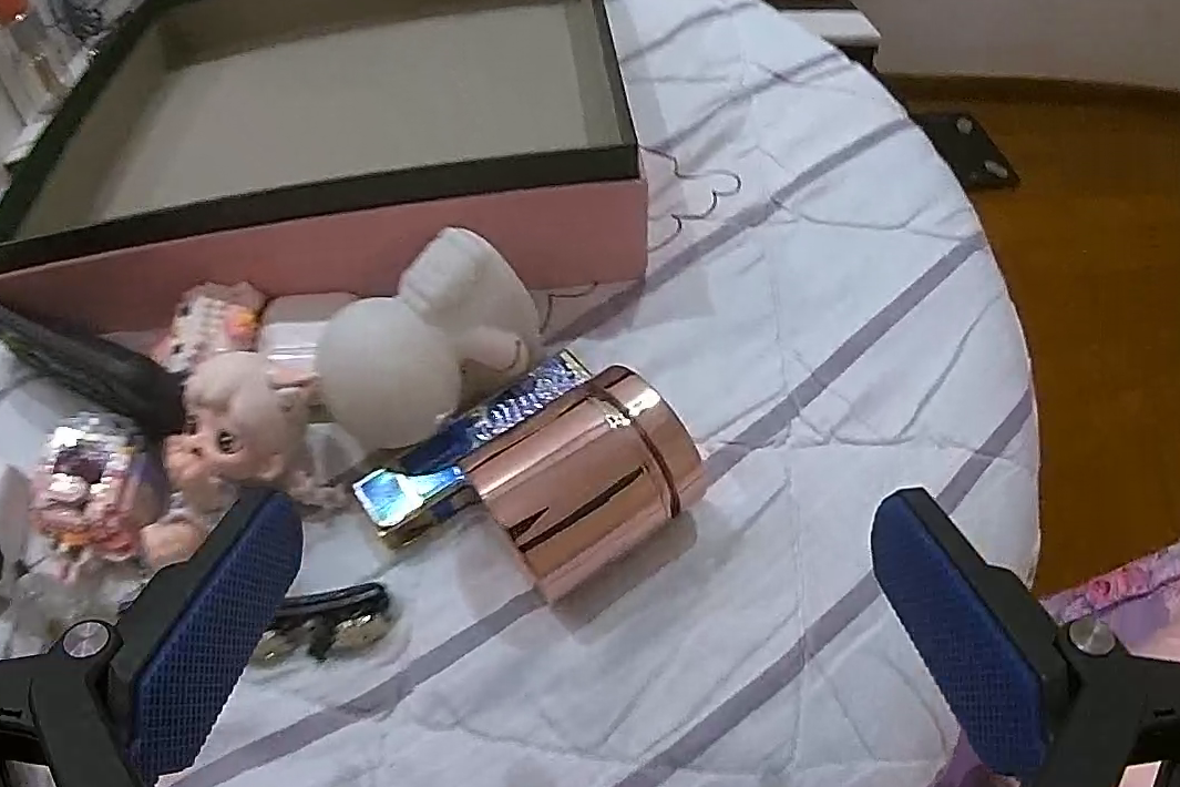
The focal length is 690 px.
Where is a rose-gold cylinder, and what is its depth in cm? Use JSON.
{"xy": [604, 469], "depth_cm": 16.4}
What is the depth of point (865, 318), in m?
0.229
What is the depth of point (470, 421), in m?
0.199
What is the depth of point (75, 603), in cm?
16.8
